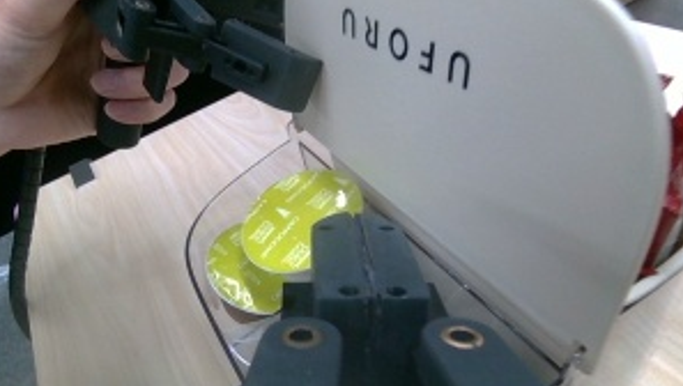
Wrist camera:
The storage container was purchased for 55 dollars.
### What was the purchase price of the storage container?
The storage container was purchased for 55 dollars.

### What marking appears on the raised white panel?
The white panel bears the word "UFORU" in dark capital letters, seen upside down.

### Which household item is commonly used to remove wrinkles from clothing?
A clothes iron

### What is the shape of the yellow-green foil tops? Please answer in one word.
Round

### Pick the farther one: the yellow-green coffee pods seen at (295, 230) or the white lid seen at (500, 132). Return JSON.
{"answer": "yellow-green coffee pods"}

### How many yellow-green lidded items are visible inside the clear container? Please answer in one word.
Two

